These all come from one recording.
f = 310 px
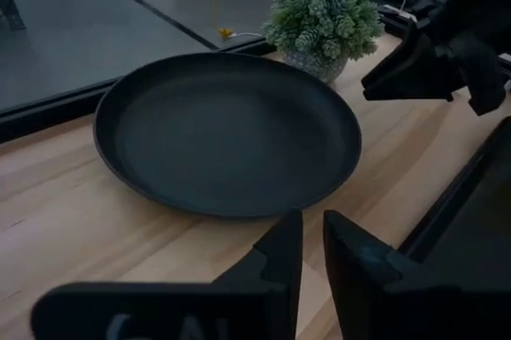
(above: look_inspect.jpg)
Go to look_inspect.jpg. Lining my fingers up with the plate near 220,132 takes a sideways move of 8.0cm to the left.
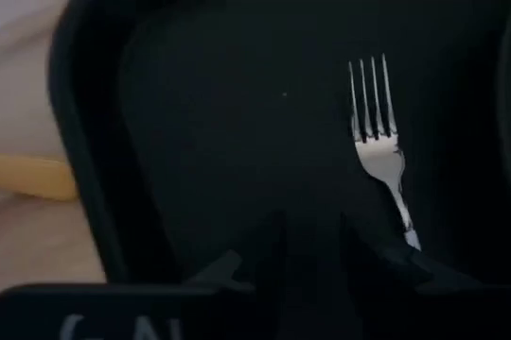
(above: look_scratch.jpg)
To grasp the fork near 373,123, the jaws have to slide right.
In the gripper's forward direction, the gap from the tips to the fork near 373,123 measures 3.2cm.
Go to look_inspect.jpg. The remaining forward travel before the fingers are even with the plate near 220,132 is 20.7cm.
